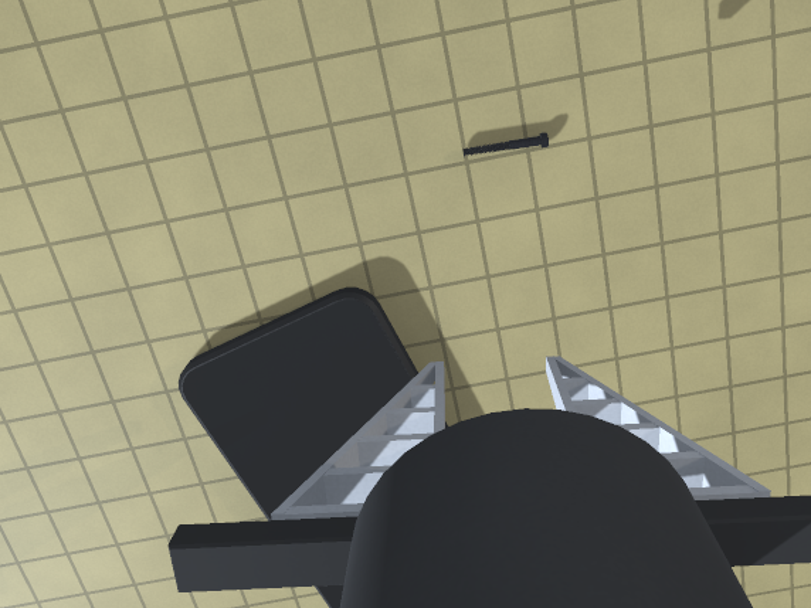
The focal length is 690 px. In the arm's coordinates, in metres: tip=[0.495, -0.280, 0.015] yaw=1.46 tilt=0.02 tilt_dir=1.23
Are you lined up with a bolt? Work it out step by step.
Bolt: at (509, 145)
Where the gripper would land: (479, 288)
Gap right in the image ≈ 0.011 m
Gap up in the image ≈ 0.049 m
Image right, in the arm's axes = (cos(yaw), sin(yaw)) = (cos(1.46), sin(1.46)) = (0.111, 0.994)
Image up, in the arm's axes = (-sin(yaw), cos(yaw)) = (-0.994, 0.111)
Move = gap right * image right + gap up * image up = 0.011 * (0.111, 0.994) + 0.049 * (-0.994, 0.111) = (-0.047, 0.016) m
Goal = tip + move = (0.495, -0.280) + (-0.047, 0.016) = (0.448, -0.264) m
Distance to move = sqrt((-0.047)^2 + 0.016^2) = 0.050 m
Lined up (within 0.02 m)? 0.050 >= 0.02, so no
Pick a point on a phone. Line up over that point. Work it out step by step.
Phone: at (297, 393)
Where the gripper would land: (479, 288)
Gap right in the image ≈ -0.065 m
Gap up in the image ≈ -0.031 m
Image right, in the arm's axes = (cos(yaw), sin(yaw)) = (cos(1.46), sin(1.46)) = (0.111, 0.994)
Image up, in the arm's axes = (-sin(yaw), cos(yaw)) = (-0.994, 0.111)
Move = gap right * image right + gap up * image up = -0.065 * (0.111, 0.994) + (-0.031) * (-0.994, 0.111) = (0.024, -0.068) m
Goal = tip + move = (0.495, -0.280) + (0.024, -0.068) = (0.519, -0.348) m
Distance to move = sqrt(0.024^2 + (-0.068)^2) = 0.072 m
Lined up to begin with (within 0.02 m)? 0.072 >= 0.02, so no
